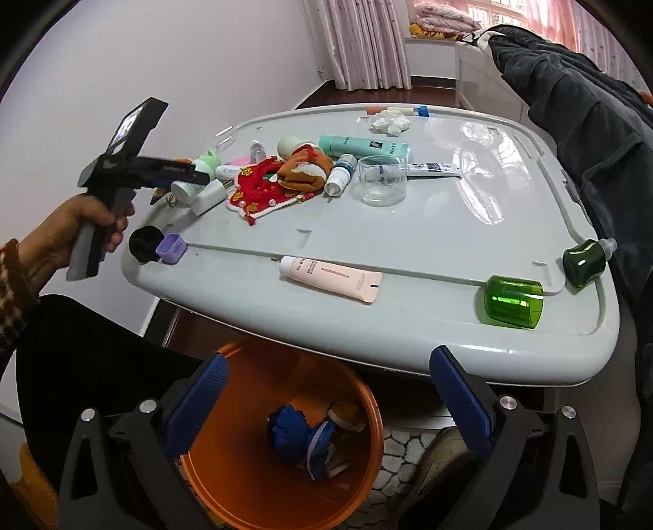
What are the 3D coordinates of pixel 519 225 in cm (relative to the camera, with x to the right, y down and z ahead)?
(18.5, -5.6, 18.7)

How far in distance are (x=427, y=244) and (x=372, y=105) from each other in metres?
0.350

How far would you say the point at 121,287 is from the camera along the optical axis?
1.621ft

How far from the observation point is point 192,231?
283 mm

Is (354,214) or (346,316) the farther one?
(354,214)

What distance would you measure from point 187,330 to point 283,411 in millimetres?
433

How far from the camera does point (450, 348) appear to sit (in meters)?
0.146

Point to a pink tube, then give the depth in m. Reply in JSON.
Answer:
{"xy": [330, 277], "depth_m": 0.189}

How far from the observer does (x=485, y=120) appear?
307mm

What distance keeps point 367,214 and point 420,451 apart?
0.422 metres

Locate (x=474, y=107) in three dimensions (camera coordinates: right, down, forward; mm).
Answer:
(635, -770, 753)

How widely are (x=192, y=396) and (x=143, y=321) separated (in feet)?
2.283

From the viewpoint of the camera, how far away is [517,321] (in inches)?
5.31

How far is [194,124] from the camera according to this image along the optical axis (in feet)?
2.036

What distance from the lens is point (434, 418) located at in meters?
0.396

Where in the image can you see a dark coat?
(591,122)

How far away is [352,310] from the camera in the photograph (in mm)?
179

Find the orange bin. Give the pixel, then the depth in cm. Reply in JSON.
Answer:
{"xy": [253, 481], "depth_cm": 26.9}

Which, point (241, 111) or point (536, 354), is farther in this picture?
point (241, 111)

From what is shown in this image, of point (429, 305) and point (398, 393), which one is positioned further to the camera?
point (398, 393)
